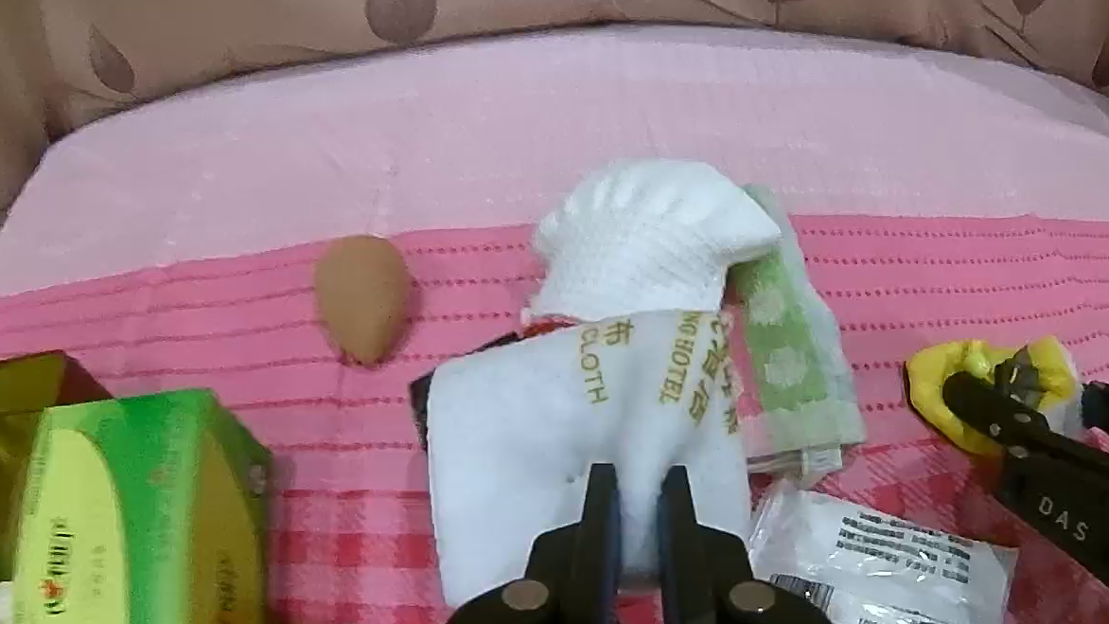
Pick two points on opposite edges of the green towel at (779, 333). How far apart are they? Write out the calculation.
Actual size: about 3.4 cm
Opposite edges: (743, 338), (838, 326)
Apparent size = sqrt((838 - 743)^2 + (338 - 326)^2) = 96 px
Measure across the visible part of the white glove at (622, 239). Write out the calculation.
Actual size: about 9.0 cm
Opposite edges: (535, 247), (777, 227)
Apparent size = sqrt((777 - 535)^2 + (247 - 227)^2) = 243 px
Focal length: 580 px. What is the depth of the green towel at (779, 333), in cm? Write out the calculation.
Distance = focal length * actual size / apparent size = 580 * 3.4 / 96 = 20.5 cm
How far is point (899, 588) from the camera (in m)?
0.17
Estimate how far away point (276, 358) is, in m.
0.23
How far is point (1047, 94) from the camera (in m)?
0.42
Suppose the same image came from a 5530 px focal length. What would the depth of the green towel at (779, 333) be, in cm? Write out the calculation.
Distance = focal length * actual size / apparent size = 5530 * 3.4 / 96 = 195.9 cm
